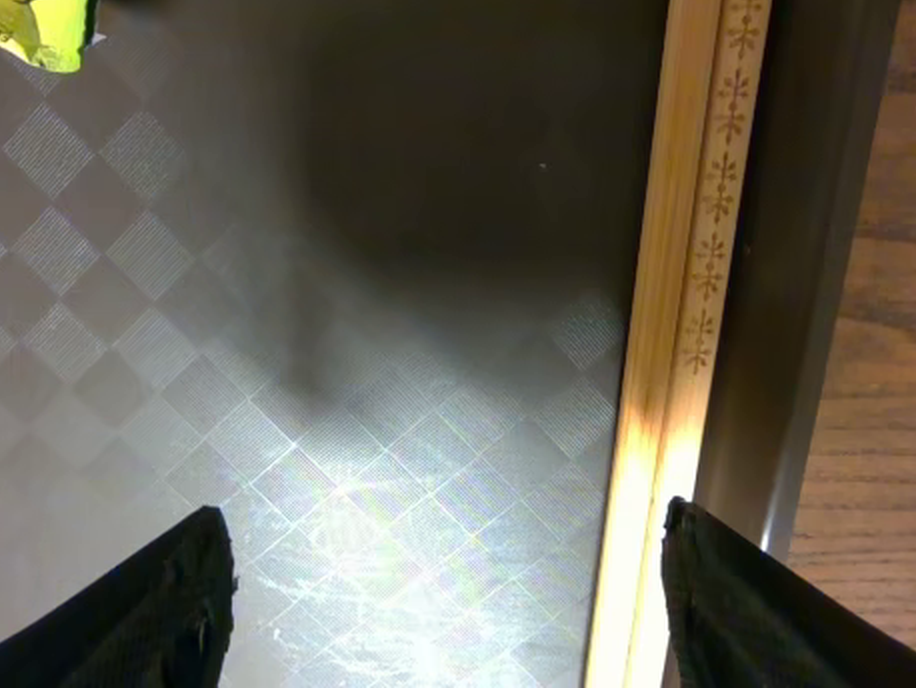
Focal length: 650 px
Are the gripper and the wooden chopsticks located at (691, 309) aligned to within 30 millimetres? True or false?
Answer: False
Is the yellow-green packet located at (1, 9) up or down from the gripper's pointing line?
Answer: Up
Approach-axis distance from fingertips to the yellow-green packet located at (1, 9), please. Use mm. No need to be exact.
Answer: About 34 millimetres
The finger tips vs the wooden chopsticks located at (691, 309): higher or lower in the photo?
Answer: Lower
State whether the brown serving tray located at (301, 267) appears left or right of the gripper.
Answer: Left
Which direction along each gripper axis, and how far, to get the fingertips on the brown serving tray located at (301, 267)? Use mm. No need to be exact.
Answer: 25 millimetres to the left, 31 millimetres up and 41 millimetres forward
